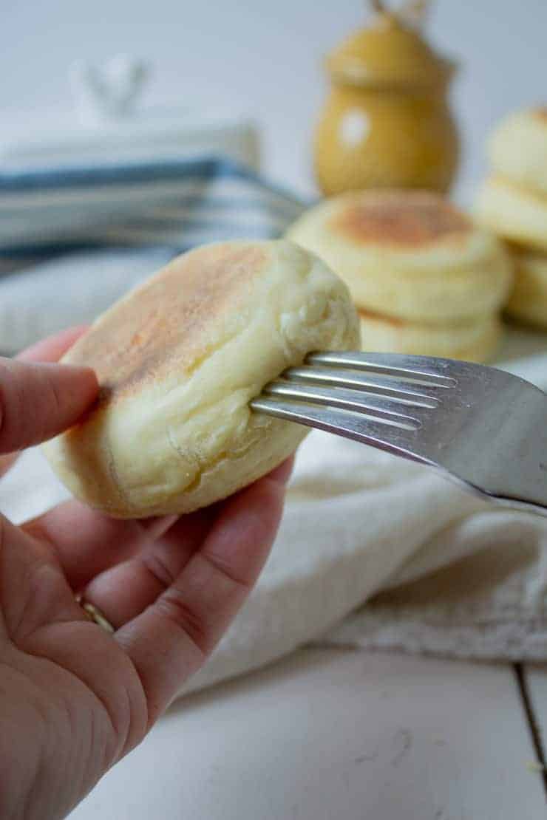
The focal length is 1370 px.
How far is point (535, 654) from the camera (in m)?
0.40
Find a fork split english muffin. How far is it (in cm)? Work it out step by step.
Location: (196, 375)
Opposite edges: (86, 501), (310, 255)
Apparent size = sqrt((310 - 86)^2 + (501 - 255)^2) = 333 px
Actual size: about 8.6 cm
Depth = focal length * actual size / apparent size = 1370 * 8.6 / 333 = 35.4 cm
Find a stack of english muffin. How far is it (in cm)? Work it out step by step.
Location: (413, 270)
Opposite edges: (315, 207), (500, 329)
Apparent size = sqrt((500 - 315)^2 + (329 - 207)^2) = 222 px
Actual size: about 8.8 cm
Depth = focal length * actual size / apparent size = 1370 * 8.8 / 222 = 54.3 cm
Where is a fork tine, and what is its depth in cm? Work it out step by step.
Location: (345, 424)
Opposite edges: (253, 400), (427, 459)
Apparent size = sqrt((427 - 253)^2 + (459 - 400)^2) = 184 px
Actual size: about 4.3 cm
Depth = focal length * actual size / apparent size = 1370 * 4.3 / 184 = 32.0 cm
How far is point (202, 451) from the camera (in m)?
0.34
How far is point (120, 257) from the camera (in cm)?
66.4
